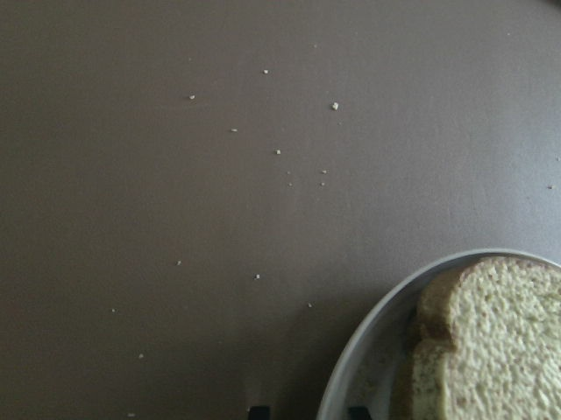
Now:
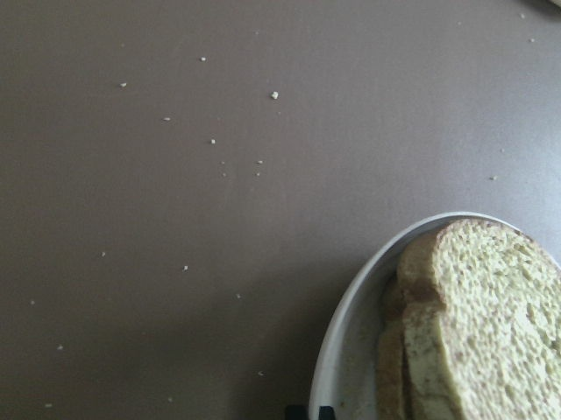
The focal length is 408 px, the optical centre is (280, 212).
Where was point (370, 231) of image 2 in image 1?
[434, 241]
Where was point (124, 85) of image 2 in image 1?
[192, 97]
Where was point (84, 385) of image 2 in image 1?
[163, 396]
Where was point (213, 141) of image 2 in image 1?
[278, 151]
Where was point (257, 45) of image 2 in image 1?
[316, 57]
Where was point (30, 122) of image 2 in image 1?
[106, 134]
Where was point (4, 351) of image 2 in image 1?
[85, 361]
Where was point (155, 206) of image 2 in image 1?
[226, 216]
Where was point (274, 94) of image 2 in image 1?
[335, 105]
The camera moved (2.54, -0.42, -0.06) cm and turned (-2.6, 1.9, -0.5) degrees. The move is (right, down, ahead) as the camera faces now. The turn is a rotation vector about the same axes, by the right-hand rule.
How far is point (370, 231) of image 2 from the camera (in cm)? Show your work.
Same point in image 1: (434, 241)
Lens distortion: small
With the camera's turn undone = (434, 241) rotated by (2.6, -1.9, 0.5) degrees = (418, 223)
Parallax in x = 418 - 370 = 48 px
Pixels from centre = 418 - 280 = 138 px
Depth = (focal length * move right - pixels from centre * move ahead) / parallax = (408 * 2.54 - 138 * (-0.06)) / 48 = (1036.32 - (-8.28)) / 48 = 1044.6 / 48 = 21.8 cm
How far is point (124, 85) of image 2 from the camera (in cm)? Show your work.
Same point in image 1: (192, 97)
Lens distortion: small
With the camera's turn undone = (192, 97) rotated by (2.6, -1.9, 0.5) degrees = (177, 75)
Parallax in x = 177 - 124 = 53 px
Pixels from centre = 177 - 280 = -103 px
Depth = (focal length * move right - pixels from centre * move ahead) / parallax = (408 * 2.54 - (-103) * (-0.06)) / 53 = (1036.32 - 6.18) / 53 = 1030.14 / 53 = 19.4 cm
